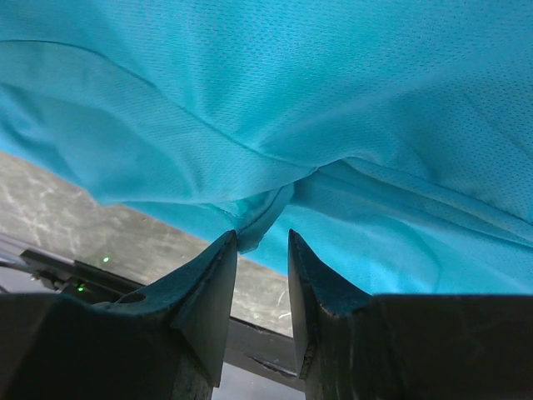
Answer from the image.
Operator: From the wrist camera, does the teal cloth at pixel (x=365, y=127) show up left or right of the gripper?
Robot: Right, no doubt.
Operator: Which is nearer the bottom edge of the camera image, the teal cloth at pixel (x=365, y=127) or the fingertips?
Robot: The fingertips are nearer the bottom of the camera image than the teal cloth at pixel (x=365, y=127).
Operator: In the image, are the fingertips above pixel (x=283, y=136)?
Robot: No.
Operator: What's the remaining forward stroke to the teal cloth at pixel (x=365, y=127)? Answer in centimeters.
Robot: 1.5 cm more.
